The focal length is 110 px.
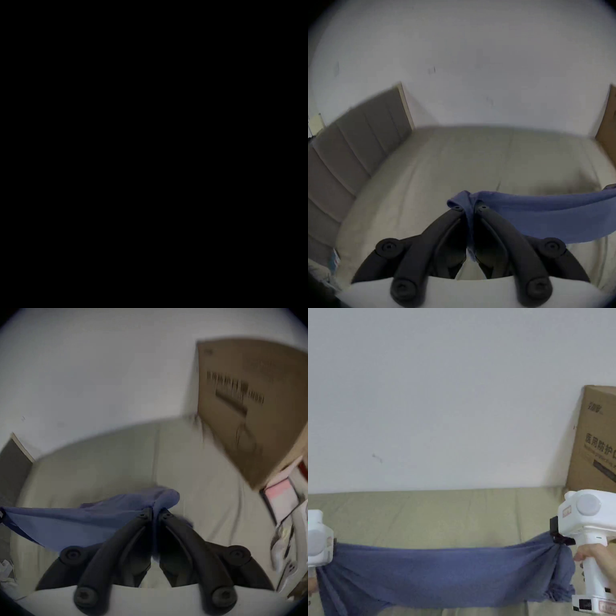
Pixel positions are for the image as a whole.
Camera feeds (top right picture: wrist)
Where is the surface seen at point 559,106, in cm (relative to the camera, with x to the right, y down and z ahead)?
(59.0, -29.8, 48.6)

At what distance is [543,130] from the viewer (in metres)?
0.55

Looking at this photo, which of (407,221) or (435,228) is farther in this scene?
(407,221)

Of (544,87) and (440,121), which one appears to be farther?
(440,121)

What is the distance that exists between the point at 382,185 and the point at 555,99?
999 millimetres

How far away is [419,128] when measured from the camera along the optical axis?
2.395 ft

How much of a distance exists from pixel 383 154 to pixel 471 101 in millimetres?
607

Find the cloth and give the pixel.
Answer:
(548,218)

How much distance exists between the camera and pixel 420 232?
0.26 metres

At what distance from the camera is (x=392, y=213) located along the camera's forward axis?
304mm

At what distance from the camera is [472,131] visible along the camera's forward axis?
0.61 m

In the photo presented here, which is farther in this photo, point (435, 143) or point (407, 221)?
point (435, 143)

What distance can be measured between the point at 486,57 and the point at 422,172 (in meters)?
0.64

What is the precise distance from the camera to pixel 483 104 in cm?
63.9

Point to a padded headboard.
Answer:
(346, 150)

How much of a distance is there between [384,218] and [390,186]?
13.4cm

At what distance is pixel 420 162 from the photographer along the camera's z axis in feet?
1.55

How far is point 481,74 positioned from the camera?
51.5 cm

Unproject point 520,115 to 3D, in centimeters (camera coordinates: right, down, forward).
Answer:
(36.2, -23.9, 61.9)
